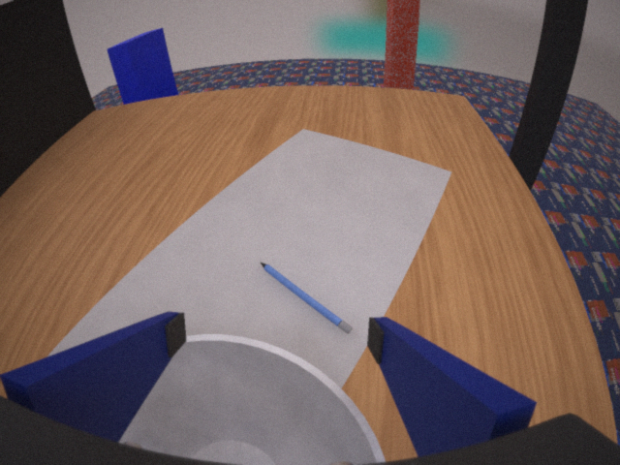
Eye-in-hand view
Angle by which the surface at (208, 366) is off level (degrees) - 56 deg
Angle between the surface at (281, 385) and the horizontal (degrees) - 51 deg
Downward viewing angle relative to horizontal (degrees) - 46 deg
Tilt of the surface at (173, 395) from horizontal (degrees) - 41 deg
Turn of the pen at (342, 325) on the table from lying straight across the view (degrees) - 43 deg
